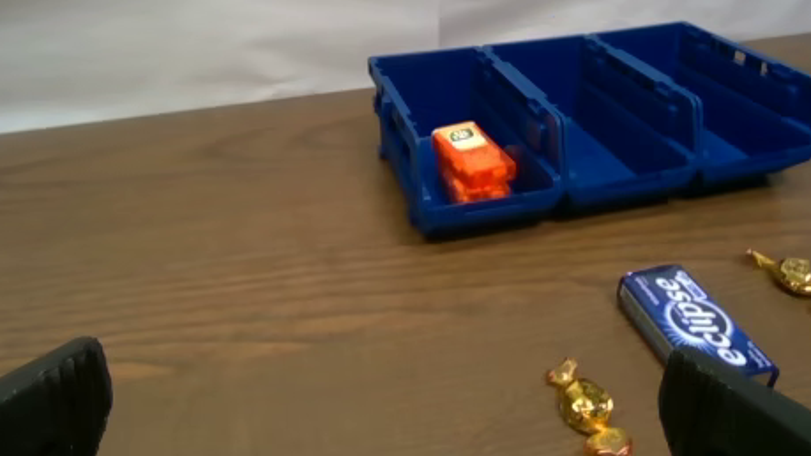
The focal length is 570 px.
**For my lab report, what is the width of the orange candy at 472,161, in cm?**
4.8 centimetres

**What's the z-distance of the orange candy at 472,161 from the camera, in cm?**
39.9 centimetres

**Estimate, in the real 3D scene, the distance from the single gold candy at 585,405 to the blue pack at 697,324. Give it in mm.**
77 millimetres

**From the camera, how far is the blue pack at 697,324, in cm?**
29.2 centimetres

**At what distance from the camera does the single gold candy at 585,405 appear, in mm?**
269 millimetres

